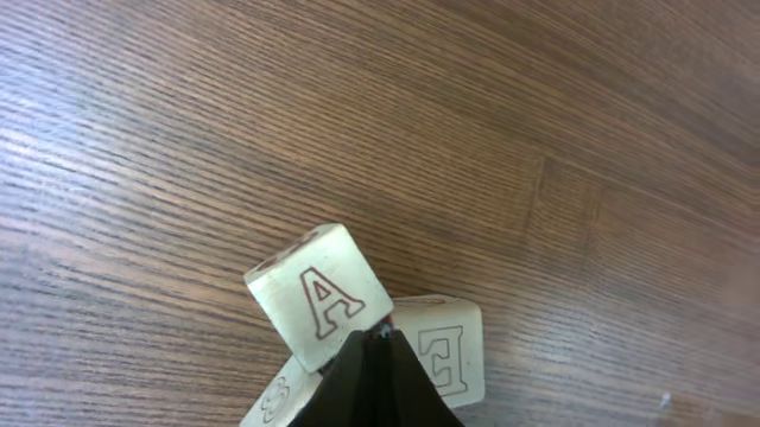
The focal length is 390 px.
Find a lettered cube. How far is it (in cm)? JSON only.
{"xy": [315, 286], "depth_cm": 10.3}
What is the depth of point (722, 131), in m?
0.221
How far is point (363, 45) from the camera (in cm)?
14.6
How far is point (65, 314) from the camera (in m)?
0.108
